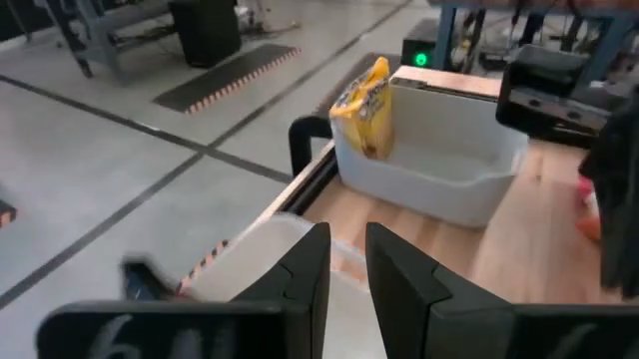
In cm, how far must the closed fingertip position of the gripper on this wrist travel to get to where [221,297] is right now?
17.2

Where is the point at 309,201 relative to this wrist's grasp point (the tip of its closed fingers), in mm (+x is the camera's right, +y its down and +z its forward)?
(-25, 4, 270)

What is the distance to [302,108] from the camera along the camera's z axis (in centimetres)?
241.3

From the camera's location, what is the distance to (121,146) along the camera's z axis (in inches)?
84.42

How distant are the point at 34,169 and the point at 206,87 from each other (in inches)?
52.90

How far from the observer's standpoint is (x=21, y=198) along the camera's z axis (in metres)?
1.773

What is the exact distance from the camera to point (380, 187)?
366mm

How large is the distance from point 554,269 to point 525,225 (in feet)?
0.177

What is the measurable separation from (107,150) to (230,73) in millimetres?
1314

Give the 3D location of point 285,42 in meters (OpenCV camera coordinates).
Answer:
(-0.398, -1.524, 3.513)

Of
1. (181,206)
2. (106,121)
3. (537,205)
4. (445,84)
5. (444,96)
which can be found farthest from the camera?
(106,121)

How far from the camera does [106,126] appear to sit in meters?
2.355

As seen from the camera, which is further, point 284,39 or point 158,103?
point 284,39

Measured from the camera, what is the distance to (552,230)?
33.2cm

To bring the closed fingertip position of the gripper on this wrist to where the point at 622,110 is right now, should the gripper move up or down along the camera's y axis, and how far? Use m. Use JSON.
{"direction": "up", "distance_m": 0.052}

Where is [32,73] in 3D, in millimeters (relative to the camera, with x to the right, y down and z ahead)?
(-2900, -1093, 3211)

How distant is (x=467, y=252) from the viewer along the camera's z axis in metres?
0.319

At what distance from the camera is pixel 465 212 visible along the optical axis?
1.066ft

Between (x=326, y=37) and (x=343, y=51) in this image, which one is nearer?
(x=343, y=51)

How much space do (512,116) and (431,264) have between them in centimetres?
17.7

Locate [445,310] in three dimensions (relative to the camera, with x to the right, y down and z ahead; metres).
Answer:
(0.021, 0.022, 0.055)

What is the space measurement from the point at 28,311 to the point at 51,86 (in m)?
2.592

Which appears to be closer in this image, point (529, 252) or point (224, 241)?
point (529, 252)

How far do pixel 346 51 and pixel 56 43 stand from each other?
3500mm

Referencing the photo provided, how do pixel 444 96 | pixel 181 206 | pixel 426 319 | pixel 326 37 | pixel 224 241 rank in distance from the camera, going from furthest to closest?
pixel 326 37 > pixel 181 206 > pixel 224 241 > pixel 444 96 > pixel 426 319

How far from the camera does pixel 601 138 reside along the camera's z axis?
0.519ft

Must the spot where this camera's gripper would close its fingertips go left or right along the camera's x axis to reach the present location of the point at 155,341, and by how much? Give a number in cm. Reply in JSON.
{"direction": "left", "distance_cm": 2.9}
